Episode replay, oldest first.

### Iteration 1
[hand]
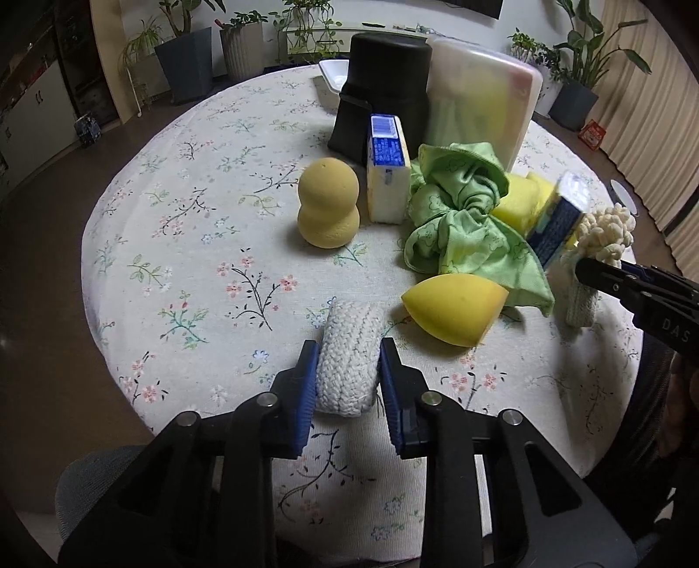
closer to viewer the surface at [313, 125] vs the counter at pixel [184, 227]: the counter at pixel [184, 227]
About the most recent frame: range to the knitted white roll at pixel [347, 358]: 10.6 cm
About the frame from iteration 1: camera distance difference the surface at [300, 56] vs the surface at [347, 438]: 116.7 cm

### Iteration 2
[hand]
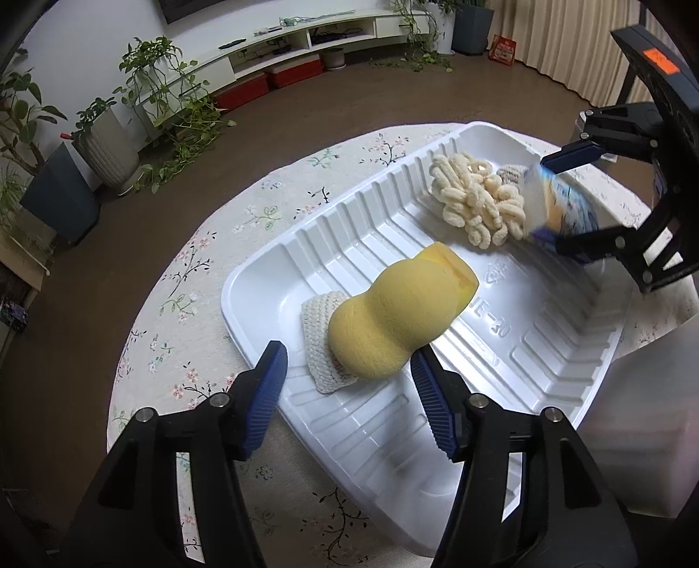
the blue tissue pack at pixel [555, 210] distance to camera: 13.1 cm
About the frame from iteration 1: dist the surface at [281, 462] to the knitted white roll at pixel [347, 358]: 6.6 cm

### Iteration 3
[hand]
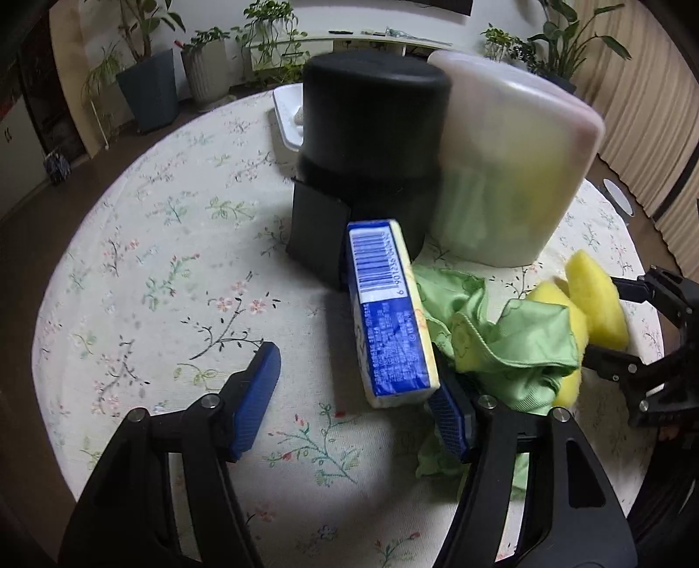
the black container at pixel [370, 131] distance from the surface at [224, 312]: 12.2 cm

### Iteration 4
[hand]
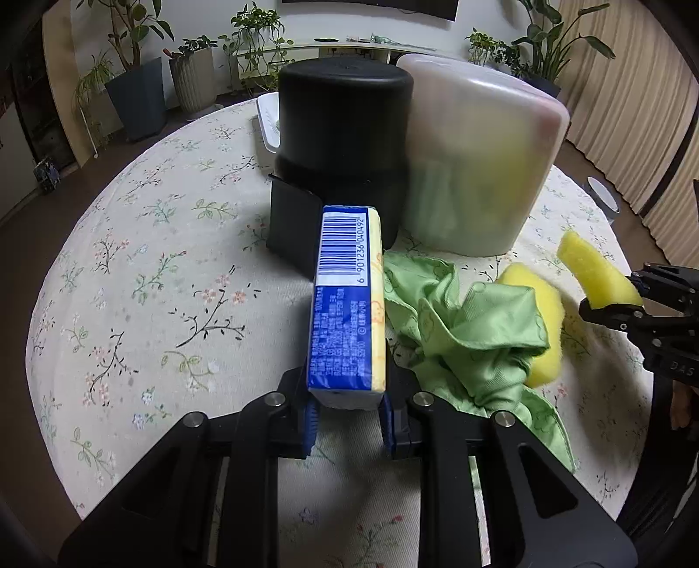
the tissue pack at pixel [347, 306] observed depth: 8.6 cm

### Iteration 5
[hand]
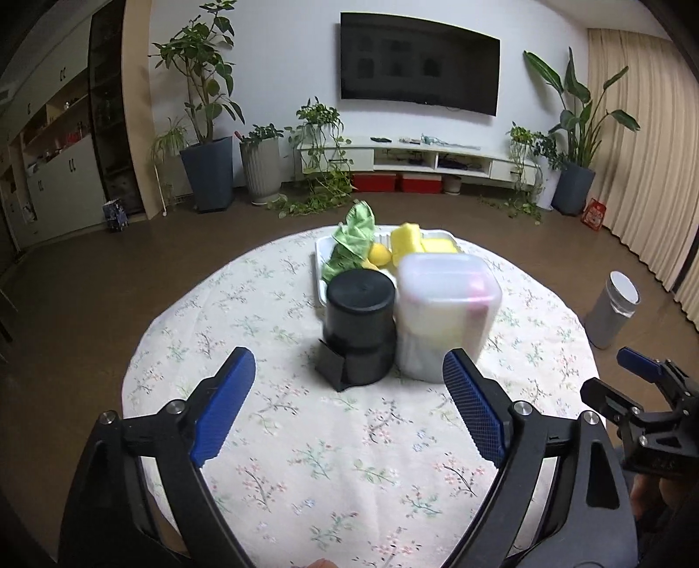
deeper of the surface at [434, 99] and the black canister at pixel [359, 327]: the surface at [434, 99]
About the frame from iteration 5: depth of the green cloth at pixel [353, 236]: 37.7 cm
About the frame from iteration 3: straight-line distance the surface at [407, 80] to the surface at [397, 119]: 1.7 cm
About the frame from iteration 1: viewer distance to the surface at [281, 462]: 10.6 cm
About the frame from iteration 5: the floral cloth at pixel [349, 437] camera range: 24.1 cm
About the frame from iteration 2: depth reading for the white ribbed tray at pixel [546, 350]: 13.1 cm
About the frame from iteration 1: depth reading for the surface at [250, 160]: 22.3 cm
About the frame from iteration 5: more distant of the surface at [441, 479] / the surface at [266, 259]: the surface at [266, 259]
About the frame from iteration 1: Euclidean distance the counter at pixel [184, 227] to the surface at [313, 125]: 17.5 cm
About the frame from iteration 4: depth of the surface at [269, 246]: 17.2 cm
